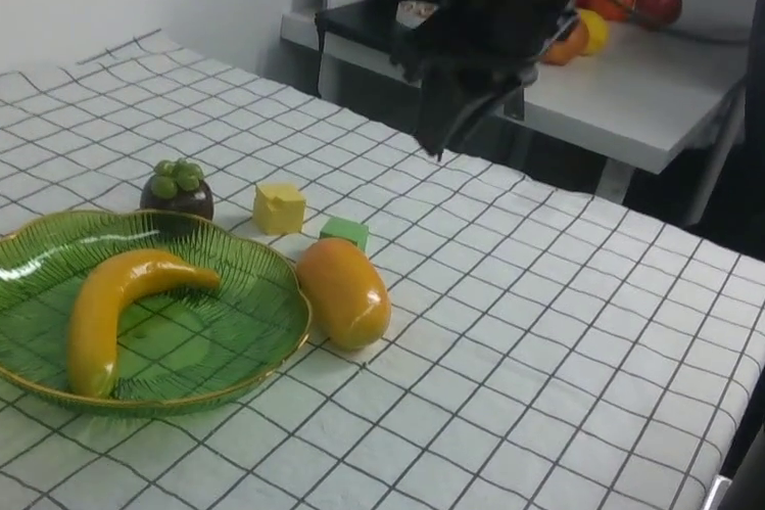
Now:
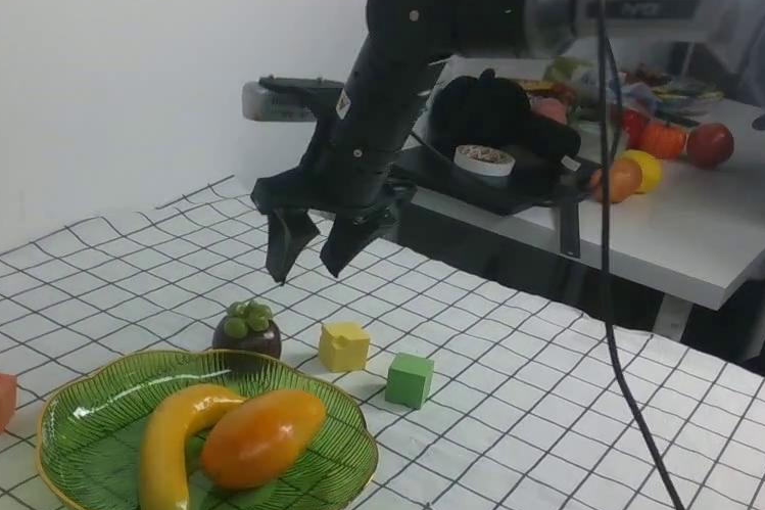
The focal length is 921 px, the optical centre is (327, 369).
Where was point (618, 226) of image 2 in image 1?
[563, 88]
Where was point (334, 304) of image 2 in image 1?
[269, 165]
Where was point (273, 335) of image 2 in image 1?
[204, 196]
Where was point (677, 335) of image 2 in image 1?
[619, 199]
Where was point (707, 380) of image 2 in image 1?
[645, 242]
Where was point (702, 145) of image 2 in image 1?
[650, 6]
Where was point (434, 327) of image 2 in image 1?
[373, 190]
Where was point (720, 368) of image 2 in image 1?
[659, 229]
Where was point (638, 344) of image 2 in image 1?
[579, 207]
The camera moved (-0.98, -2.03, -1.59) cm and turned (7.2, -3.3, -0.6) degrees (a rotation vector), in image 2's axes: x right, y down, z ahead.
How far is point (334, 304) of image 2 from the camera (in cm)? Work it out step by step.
Match in image 1: (269, 165)
Lens distortion: small
Without the rotation = (269, 165) rotated by (-7.2, 3.3, 0.6) degrees = (324, 284)
Disparity in y = 284 - 304 = -20 px
Pixels from centre = 284 - 369 = -85 px
Depth = (focal length × move down - pixels from centre × move ahead) / disparity = (921 × (-2.03) - (-85) × (-1.59)) / (-20) = (-1869.63 - 135.15) / (-20) = -2004.78 / (-20) = 100.2 cm
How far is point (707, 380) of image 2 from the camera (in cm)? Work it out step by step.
Match in image 1: (645, 242)
Lens distortion: small
Without the rotation = (645, 242) rotated by (-7.2, 3.3, 0.6) degrees = (703, 361)
Disparity in y = 361 - 380 = -19 px
Pixels from centre = 361 - 369 = -8 px
Depth = (focal length × move down - pixels from centre × move ahead) / disparity = (921 × (-2.03) - (-8) × (-1.59)) / (-19) = (-1869.63 - 12.72) / (-19) = -1882.35 / (-19) = 99.1 cm
